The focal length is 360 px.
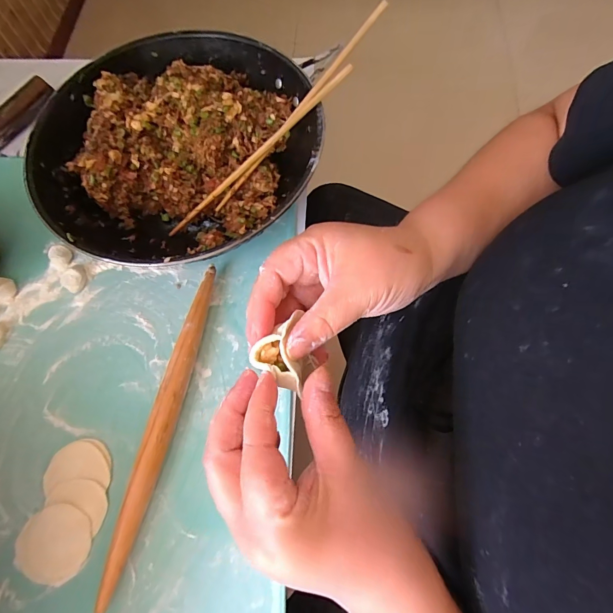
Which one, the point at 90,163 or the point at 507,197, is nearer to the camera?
the point at 507,197

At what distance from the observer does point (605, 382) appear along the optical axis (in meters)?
0.147

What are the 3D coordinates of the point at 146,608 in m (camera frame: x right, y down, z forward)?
(-0.140, 0.264, 0.311)

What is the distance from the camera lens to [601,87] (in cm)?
25.2

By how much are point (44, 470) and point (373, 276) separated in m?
0.376

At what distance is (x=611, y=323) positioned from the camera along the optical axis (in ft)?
0.489

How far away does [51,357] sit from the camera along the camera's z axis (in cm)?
39.1

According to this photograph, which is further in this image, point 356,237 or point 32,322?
point 32,322

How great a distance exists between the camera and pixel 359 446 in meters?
0.314

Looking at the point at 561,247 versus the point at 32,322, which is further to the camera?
the point at 32,322

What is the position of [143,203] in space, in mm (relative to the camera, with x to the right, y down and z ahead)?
(-202, -128, 440)

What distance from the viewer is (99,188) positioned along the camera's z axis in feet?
1.305

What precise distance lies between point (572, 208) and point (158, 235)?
404 mm

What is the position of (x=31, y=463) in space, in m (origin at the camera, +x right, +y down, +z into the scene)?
(-0.274, 0.157, 0.354)

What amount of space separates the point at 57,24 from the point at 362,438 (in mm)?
2017

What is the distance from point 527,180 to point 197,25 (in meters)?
2.259

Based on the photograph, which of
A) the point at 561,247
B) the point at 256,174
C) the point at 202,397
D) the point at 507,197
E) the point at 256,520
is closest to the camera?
the point at 256,520

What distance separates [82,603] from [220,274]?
33.2cm

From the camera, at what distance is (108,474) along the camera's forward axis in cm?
34.7

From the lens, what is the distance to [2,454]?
1.174 ft

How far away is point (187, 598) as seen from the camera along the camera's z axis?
1.022 feet

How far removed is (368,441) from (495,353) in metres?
0.156

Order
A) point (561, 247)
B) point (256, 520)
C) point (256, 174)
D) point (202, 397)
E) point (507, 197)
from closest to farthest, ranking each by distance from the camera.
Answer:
point (256, 520), point (561, 247), point (507, 197), point (202, 397), point (256, 174)
